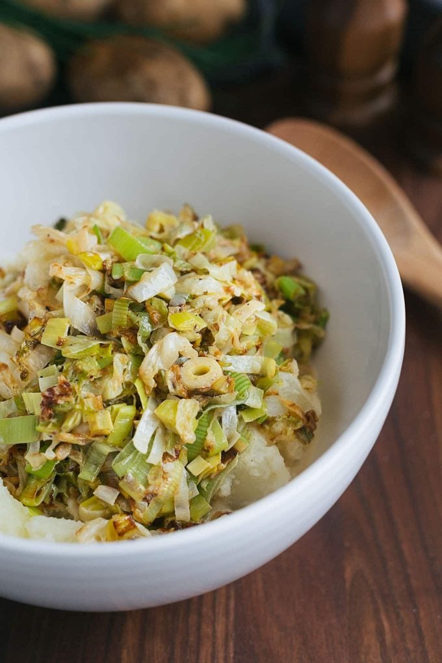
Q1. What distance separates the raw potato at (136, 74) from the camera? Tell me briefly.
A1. Approximately 67cm.

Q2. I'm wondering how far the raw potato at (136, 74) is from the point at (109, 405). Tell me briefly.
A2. I'd say 29cm.

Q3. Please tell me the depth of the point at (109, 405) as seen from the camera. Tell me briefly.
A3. 46cm or so.

